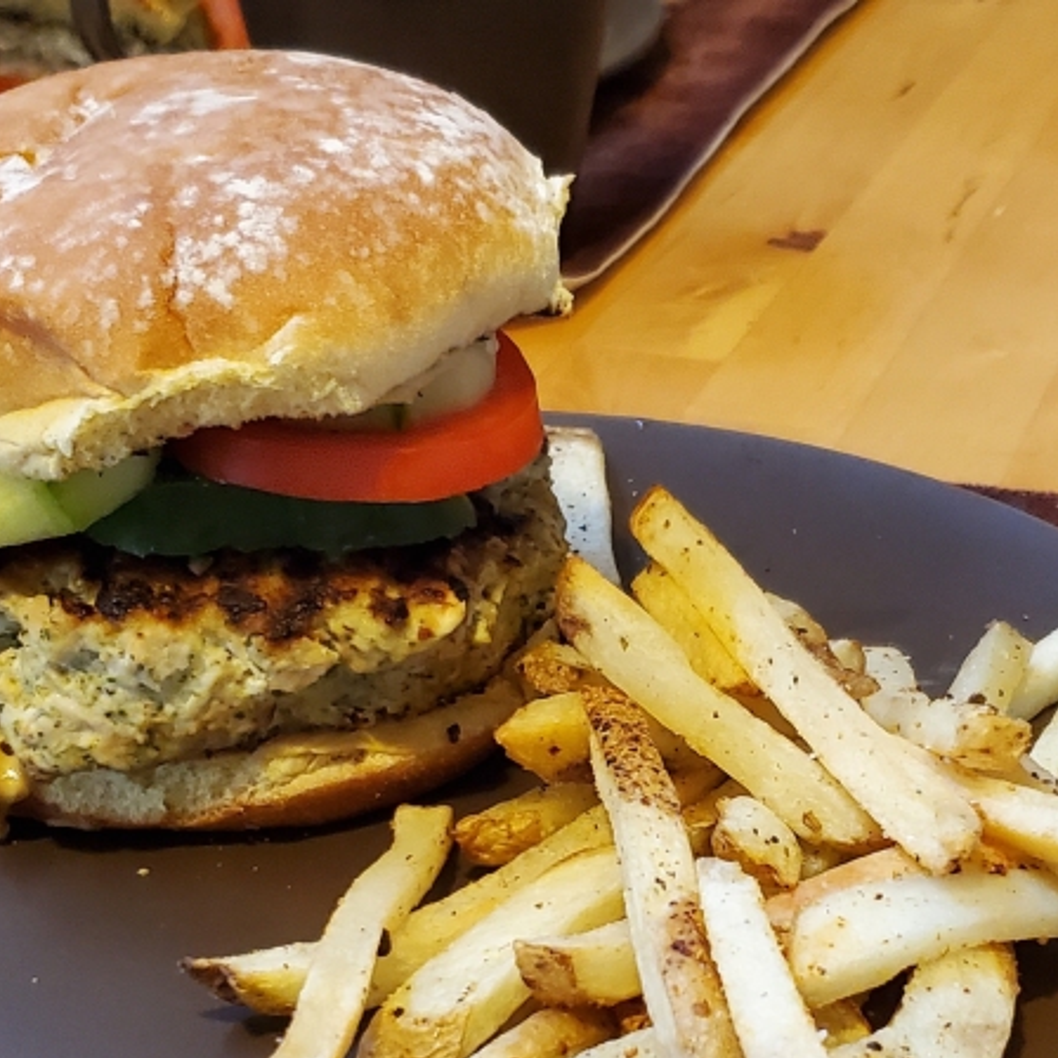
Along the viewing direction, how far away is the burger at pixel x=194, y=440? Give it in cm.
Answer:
36.2 centimetres
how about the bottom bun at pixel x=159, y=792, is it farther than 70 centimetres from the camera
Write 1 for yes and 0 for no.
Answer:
0
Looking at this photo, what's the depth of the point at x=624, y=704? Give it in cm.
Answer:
34.8 centimetres
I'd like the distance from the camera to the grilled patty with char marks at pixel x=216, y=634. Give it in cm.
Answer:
35.8 centimetres
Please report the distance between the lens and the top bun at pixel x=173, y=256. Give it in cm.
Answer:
34.5 centimetres
